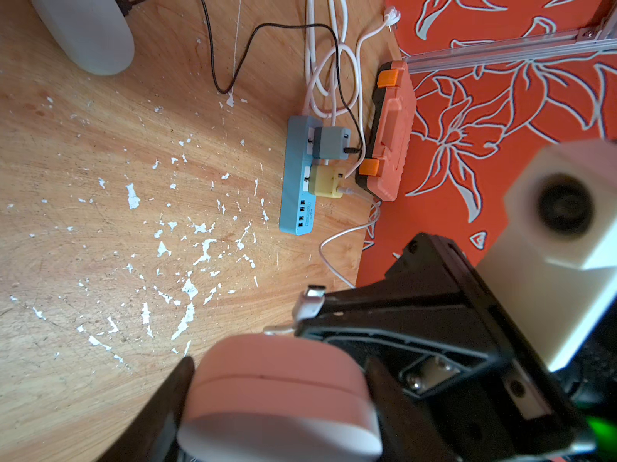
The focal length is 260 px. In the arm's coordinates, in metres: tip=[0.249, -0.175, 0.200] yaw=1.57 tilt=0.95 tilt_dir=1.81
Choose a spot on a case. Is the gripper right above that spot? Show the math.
Case: pixel (277, 395)
Going straight down, the gripper lands at: (87, 253)
Offset right in the picture ≈ -0.021 m (as if seen from straight overhead; perspective puts the point's pixel right of the landing spot)
Offset up in the picture ≈ 0.017 m (as if seen from straight overhead; perspective puts the point's pixel below the landing spot)
Picture right, in the arm's axes = (cos(yaw), sin(yaw)) = (cos(1.57), sin(1.57)) = (0.001, 1.000)
Picture up, in the arm's axes = (-sin(yaw), cos(yaw)) = (-1.000, 0.001)
Move = offset right * picture right + offset up * picture up = -0.021 * (0.001, 1.000) + 0.017 * (-1.000, 0.001) = (-0.017, -0.021) m
New position = tip + move = (0.249, -0.175) + (-0.017, -0.021) = (0.232, -0.196) m
Length of the move = sqrt((-0.017)^2 + (-0.021)^2) = 0.027 m
Lined up (within 0.02 m)? 0.027 >= 0.02, so no
